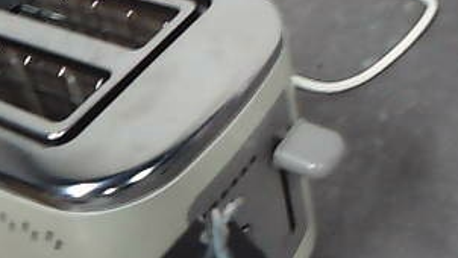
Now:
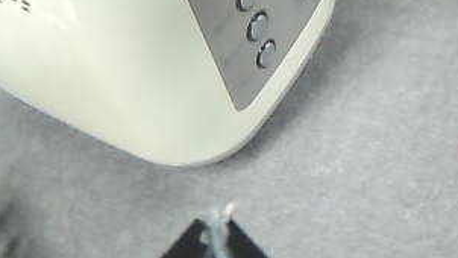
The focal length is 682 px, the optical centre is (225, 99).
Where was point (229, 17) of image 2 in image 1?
hidden
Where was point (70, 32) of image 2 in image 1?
out of view
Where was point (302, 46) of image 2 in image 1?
out of view
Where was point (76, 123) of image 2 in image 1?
out of view
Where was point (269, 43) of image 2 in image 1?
out of view
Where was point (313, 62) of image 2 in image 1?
out of view
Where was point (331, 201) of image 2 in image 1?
out of view
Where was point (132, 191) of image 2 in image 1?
out of view
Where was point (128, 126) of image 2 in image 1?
out of view
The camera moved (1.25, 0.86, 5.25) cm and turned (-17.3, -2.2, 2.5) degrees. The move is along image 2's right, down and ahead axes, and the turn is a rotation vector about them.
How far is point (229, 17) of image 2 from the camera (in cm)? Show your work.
Same point in image 1: hidden, so can't triangulate
Depth by eye ≈ 27.2 cm
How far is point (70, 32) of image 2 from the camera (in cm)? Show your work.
Same point in image 1: out of view, so can't triangulate
Depth by eye ≈ 24.7 cm
